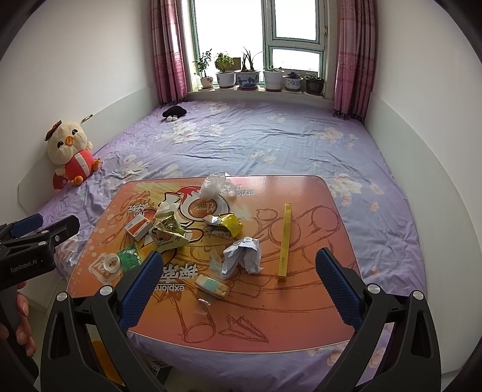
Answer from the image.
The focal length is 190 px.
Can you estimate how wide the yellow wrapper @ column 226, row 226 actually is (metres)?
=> 0.039 m
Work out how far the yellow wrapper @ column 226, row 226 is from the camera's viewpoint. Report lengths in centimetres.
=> 30.5 cm
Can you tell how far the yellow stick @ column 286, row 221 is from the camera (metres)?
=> 0.327 m
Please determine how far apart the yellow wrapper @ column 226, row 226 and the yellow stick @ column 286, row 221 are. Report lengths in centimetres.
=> 10.9 cm
